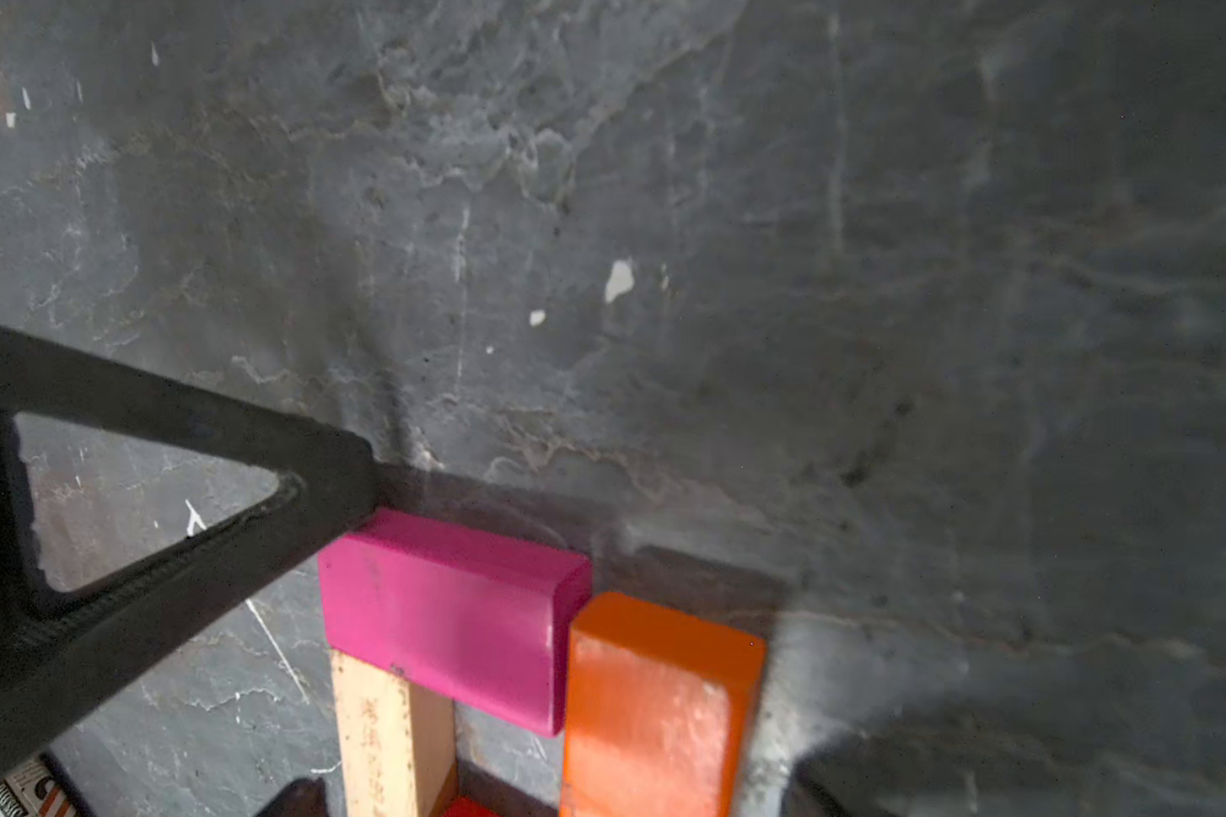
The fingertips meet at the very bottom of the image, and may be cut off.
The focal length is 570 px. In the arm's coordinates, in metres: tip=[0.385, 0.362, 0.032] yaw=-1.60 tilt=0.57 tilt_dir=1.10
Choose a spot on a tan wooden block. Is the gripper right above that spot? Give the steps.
Tan wooden block: at (383, 767)
Where the gripper would land: (579, 789)
Error right in the picture ≈ -0.051 m
Error up in the picture ≈ -0.016 m, ignoring height (the point only appears above the landing spot because of the viewpoint)
Picture right, in the arm's axes = (cos(yaw), sin(yaw)) = (cos(-1.60), sin(-1.60)) = (-0.029, -1.000)
Picture up, in the arm's axes = (-sin(yaw), cos(yaw)) = (1.000, -0.029)
Move = error right × picture right + error up × picture up = -0.051 × (-0.029, -1.000) + (-0.016) × (1.000, -0.029) = (-0.015, 0.051) m
Target = tip + move = (0.385, 0.362) + (-0.015, 0.051) = (0.370, 0.413) m
Length of the move = √((-0.015)² + 0.051²) = 0.053 m
Lined up (within 0.02 m)? 0.053 ≥ 0.02, so no
